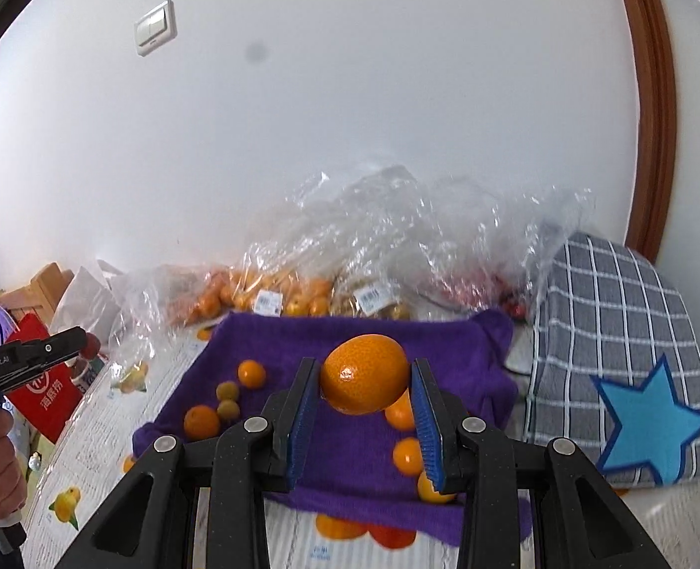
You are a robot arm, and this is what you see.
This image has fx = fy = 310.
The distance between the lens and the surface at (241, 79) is 369 mm.
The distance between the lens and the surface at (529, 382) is 275 mm.
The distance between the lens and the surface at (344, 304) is 401 mm.
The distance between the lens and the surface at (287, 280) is 448 mm.
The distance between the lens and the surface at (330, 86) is 367 mm.
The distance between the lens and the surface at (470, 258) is 338 mm.
